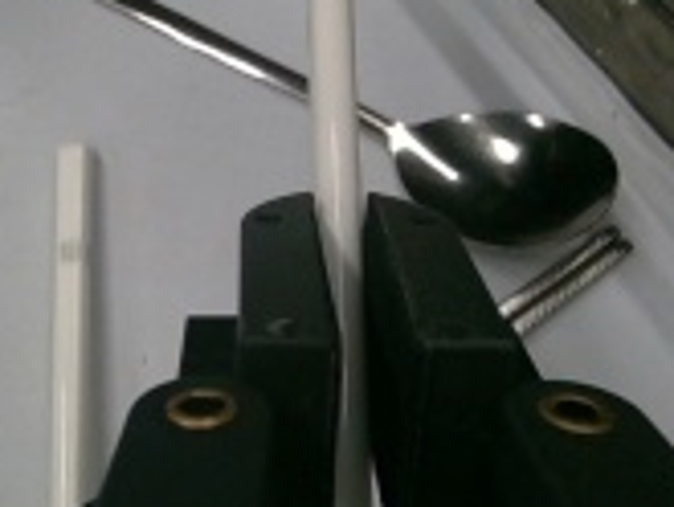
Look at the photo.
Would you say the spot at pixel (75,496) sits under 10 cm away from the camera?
No

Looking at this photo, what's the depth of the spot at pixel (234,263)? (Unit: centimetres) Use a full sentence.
The spot at pixel (234,263) appears at a camera distance of 20.0 cm.

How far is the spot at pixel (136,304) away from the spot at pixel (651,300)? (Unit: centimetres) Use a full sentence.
The direct distance between the spot at pixel (136,304) and the spot at pixel (651,300) works out to 11.1 cm.

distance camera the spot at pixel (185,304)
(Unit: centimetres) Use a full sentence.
The estimated depth of the spot at pixel (185,304) from the camera is 19.5 cm.

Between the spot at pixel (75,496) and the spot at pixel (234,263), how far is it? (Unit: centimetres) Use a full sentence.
Measured in 3D, the distance from the spot at pixel (234,263) to the spot at pixel (75,496) is 6.0 cm.

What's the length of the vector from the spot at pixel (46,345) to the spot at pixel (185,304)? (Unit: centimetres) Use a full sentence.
Going straight from the spot at pixel (46,345) to the spot at pixel (185,304) covers 3.2 cm.

